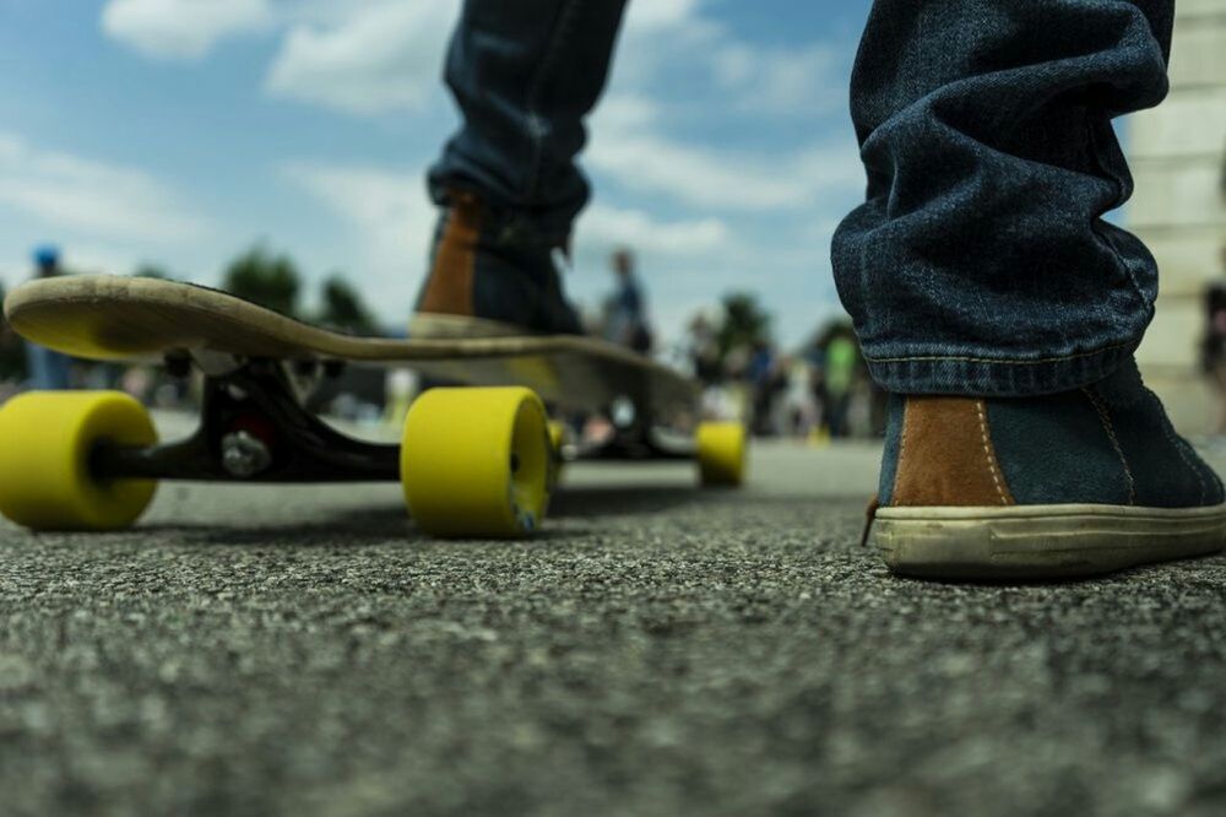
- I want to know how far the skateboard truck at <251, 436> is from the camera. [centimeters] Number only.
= 85.1
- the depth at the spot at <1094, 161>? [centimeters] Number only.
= 65.9
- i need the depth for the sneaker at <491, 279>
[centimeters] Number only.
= 98.7
